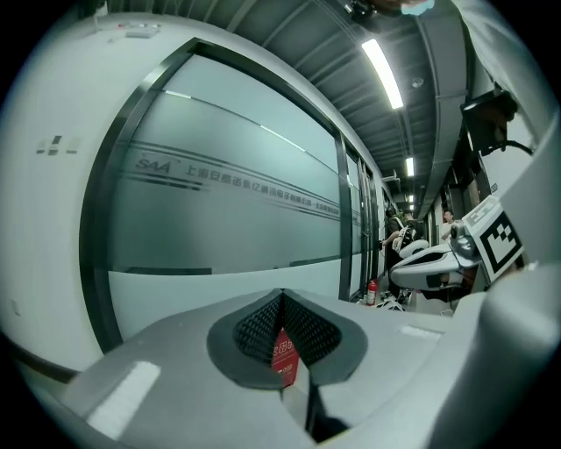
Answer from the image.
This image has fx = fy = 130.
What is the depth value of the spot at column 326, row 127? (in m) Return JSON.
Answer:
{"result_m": 1.59}
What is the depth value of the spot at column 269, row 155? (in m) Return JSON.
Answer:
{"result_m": 0.93}
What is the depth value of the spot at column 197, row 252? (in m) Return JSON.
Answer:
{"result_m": 0.59}
